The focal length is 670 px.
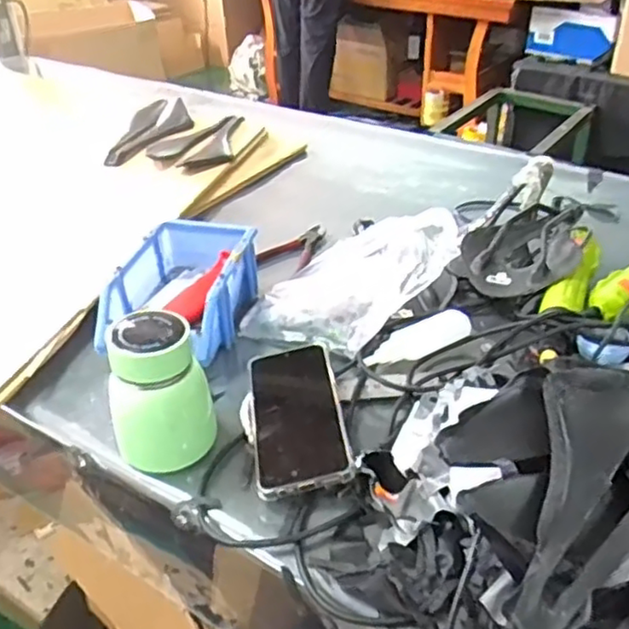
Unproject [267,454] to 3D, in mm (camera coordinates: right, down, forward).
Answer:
(-39, 115, 554)

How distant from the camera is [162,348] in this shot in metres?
0.506

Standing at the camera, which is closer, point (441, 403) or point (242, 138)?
point (441, 403)

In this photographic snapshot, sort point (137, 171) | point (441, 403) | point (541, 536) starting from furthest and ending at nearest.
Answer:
1. point (137, 171)
2. point (441, 403)
3. point (541, 536)

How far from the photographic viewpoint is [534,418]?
19.11 inches

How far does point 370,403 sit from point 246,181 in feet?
1.645

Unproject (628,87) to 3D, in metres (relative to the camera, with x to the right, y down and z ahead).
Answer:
(1.107, -0.801, 2.371)

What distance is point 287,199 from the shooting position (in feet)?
3.378

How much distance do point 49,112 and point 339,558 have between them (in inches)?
41.01

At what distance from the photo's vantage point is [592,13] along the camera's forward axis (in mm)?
2537

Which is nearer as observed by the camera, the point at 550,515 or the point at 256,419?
the point at 550,515

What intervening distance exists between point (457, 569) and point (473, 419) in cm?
10.6

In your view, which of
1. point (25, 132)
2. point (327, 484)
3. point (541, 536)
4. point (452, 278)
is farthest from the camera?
point (25, 132)

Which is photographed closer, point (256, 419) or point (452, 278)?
point (256, 419)

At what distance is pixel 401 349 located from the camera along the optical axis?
669 millimetres

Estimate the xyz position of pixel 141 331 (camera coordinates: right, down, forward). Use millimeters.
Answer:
(-133, 13, 520)

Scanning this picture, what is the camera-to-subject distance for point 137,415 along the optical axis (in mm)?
547

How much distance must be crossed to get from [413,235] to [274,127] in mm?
594

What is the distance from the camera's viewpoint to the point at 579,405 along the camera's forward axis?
1.609ft

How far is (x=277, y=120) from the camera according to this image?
3.850 feet

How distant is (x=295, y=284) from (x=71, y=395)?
254mm

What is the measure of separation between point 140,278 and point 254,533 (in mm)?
330

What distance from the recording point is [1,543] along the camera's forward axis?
1326 mm
